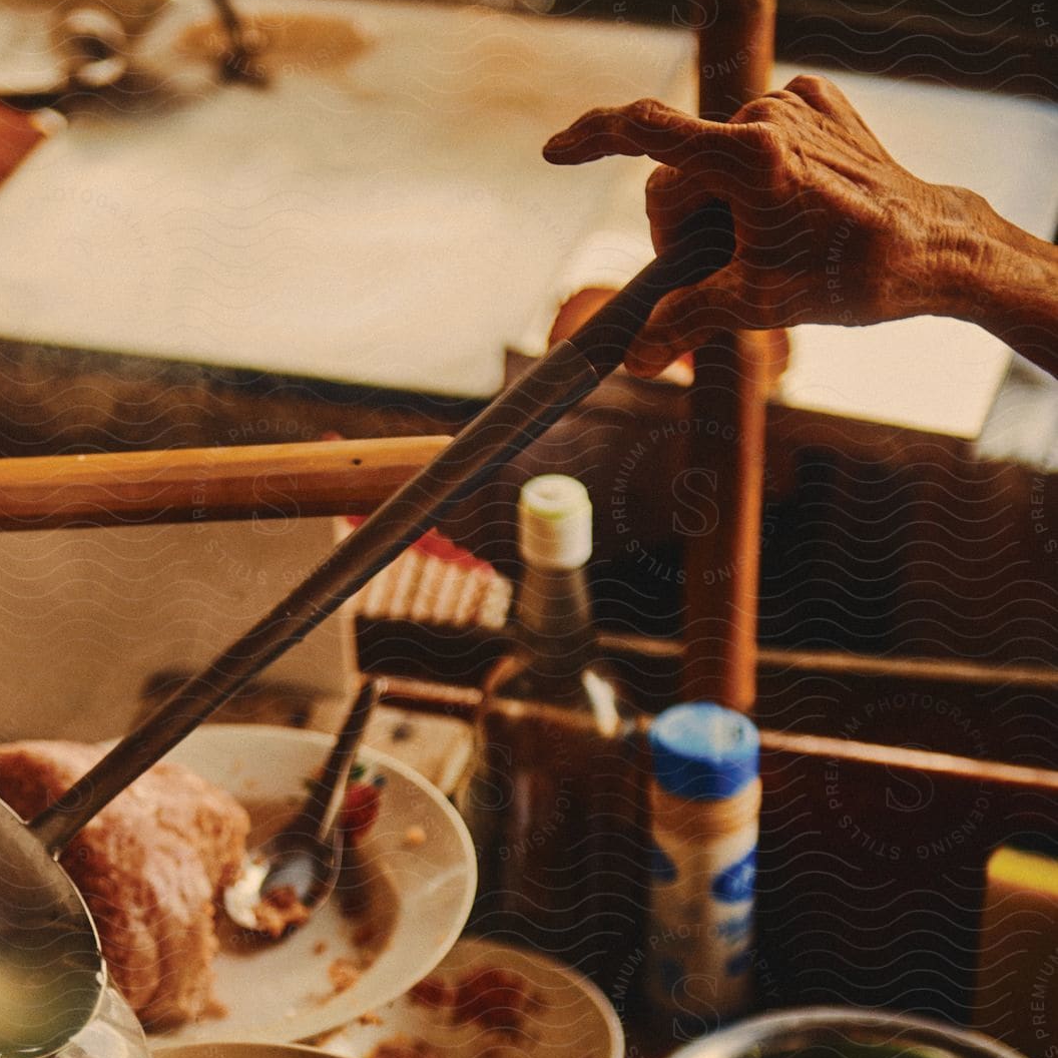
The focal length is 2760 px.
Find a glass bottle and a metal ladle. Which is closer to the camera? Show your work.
Glass bottle: pixel (548, 746), depth ≈ 112.2 cm
Metal ladle: pixel (0, 875), depth ≈ 94.1 cm
Depths: 94.1 < 112.2
Closer: metal ladle
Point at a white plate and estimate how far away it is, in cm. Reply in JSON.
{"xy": [300, 958], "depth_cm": 109.3}
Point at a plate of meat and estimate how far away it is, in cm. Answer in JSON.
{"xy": [207, 850], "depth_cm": 108.2}
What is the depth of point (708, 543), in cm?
107.9
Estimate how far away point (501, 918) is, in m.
1.127
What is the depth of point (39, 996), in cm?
92.9
